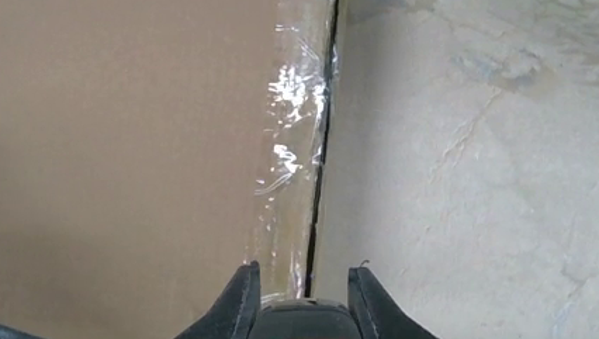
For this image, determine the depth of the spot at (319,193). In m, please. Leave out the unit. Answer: 0.249
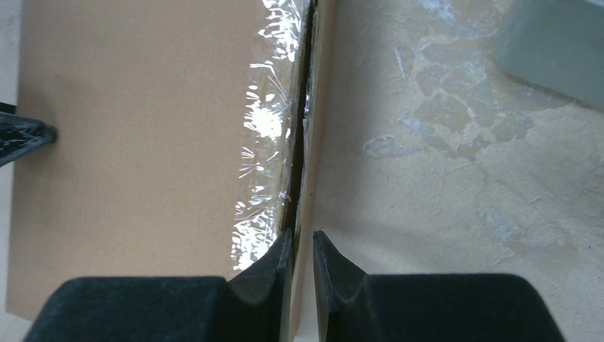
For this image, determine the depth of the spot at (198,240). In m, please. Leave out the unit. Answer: 0.171
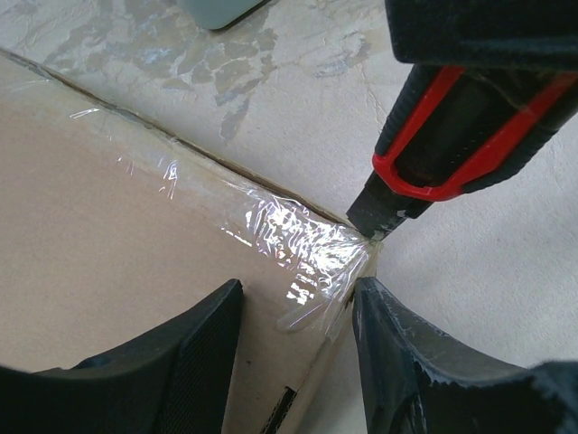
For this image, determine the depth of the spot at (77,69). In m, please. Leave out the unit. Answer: 0.297
